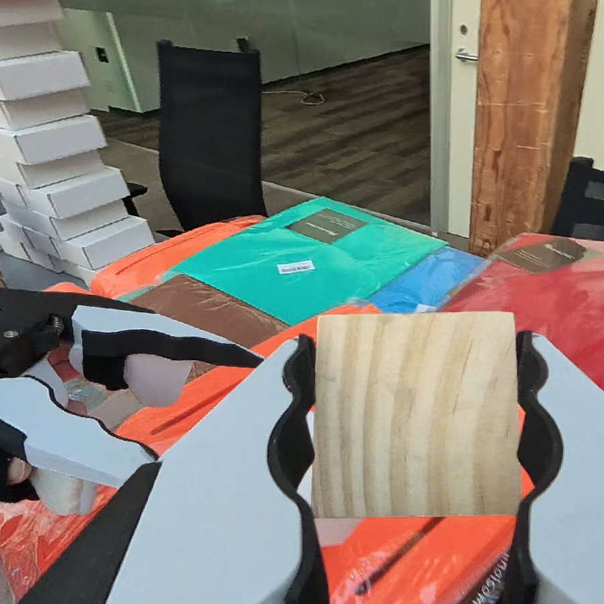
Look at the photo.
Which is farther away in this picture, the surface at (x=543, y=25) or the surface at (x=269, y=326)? The surface at (x=543, y=25)
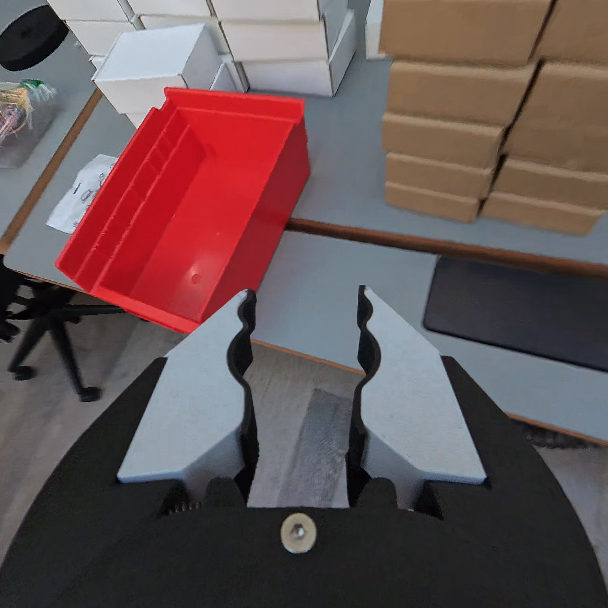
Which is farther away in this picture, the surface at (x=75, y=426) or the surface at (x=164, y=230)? The surface at (x=75, y=426)
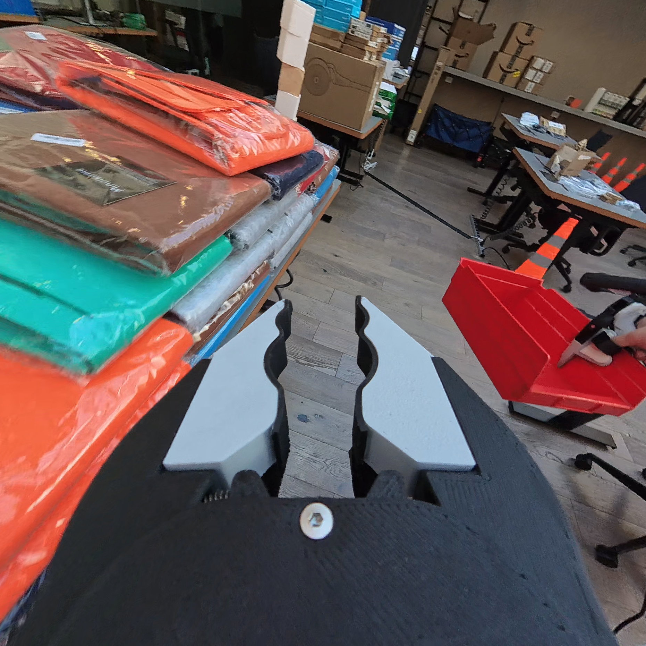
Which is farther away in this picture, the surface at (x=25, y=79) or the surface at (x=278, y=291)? The surface at (x=278, y=291)
